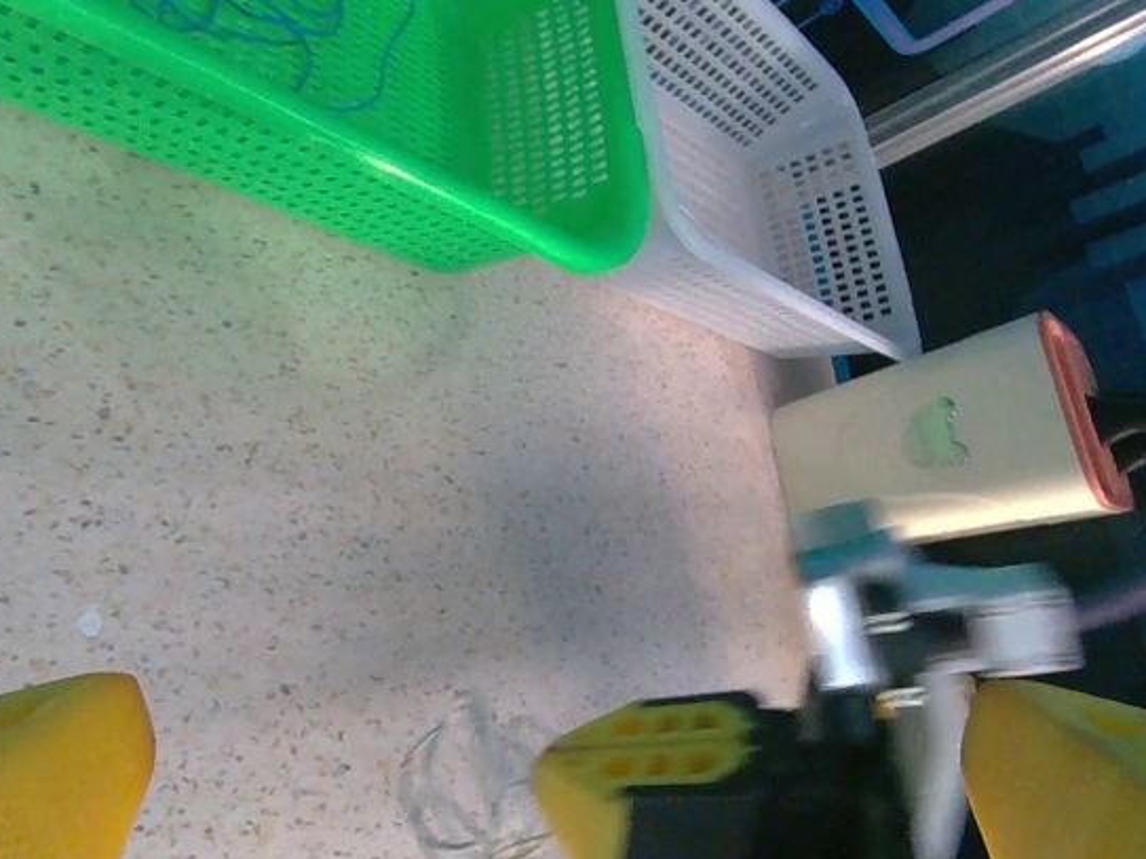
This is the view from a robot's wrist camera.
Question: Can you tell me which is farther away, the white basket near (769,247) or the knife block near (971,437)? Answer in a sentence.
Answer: Comparing the white basket near (769,247) with the knife block near (971,437), the object at greater depth is the white basket.

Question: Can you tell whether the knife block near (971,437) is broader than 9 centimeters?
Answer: yes

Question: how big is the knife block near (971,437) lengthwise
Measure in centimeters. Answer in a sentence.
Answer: Along its longest axis, the knife block near (971,437) measures 20 centimeters.

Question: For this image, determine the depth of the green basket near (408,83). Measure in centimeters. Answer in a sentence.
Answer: The distance from the camera to the green basket near (408,83) comes out to 44 centimeters.

